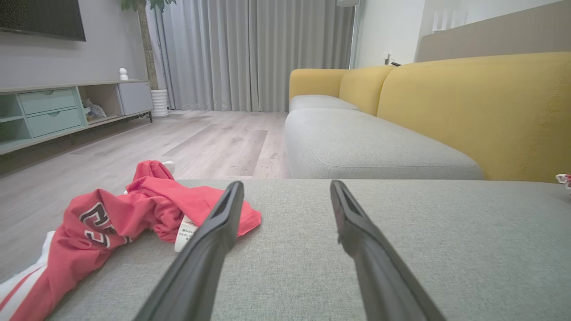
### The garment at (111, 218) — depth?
0.24m

